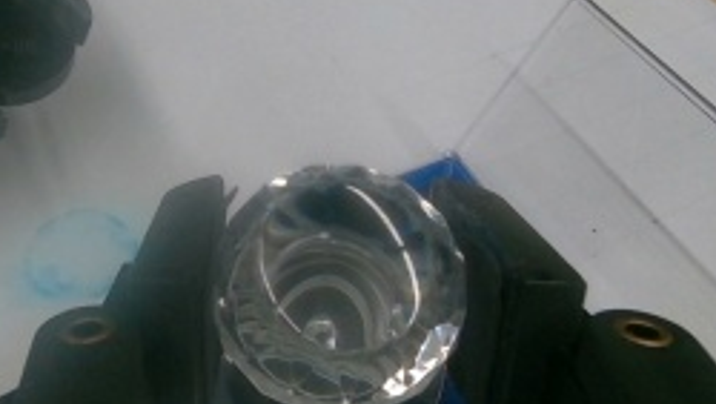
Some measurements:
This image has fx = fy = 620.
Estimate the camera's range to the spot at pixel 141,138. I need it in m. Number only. 0.292
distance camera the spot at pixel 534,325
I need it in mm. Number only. 78
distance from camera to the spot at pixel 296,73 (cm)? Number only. 32.9
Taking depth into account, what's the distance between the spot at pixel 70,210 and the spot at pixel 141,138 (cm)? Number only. 5.0
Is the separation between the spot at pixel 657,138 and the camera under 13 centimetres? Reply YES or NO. NO
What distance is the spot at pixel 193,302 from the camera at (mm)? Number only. 74
